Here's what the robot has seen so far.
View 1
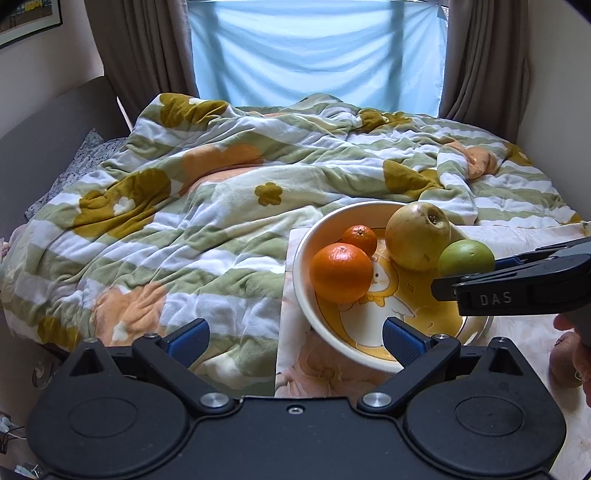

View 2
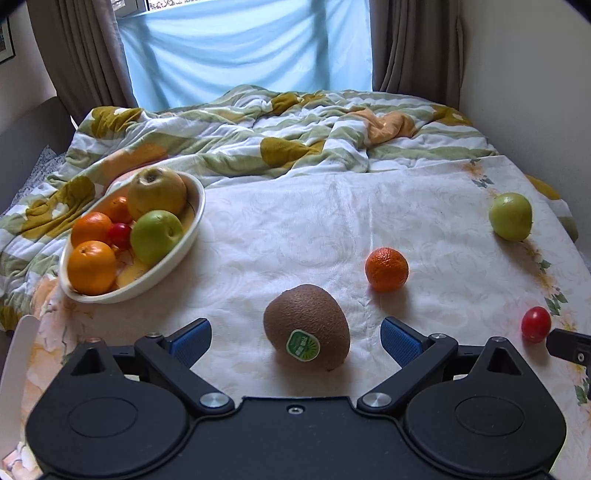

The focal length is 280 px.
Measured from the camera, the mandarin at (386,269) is 202 millimetres away.
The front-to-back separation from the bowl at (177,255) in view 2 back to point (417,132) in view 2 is 541 millimetres.
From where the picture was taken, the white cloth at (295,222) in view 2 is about 280 millimetres away.
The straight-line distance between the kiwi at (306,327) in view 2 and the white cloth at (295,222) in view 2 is 142 millimetres.
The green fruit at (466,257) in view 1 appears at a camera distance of 189 millimetres.
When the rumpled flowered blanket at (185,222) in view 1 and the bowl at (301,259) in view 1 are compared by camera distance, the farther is the rumpled flowered blanket.
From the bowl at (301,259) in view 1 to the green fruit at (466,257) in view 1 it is 145 millimetres.
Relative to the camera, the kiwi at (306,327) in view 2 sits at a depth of 162 millimetres.
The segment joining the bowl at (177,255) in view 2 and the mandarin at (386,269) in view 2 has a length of 176 millimetres.
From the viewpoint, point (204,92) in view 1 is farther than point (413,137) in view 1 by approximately 362 millimetres.
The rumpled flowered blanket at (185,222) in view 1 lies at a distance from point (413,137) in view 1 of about 812 millimetres.
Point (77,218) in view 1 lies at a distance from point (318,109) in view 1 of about 949 millimetres.
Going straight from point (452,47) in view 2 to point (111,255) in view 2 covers 1465 millimetres.
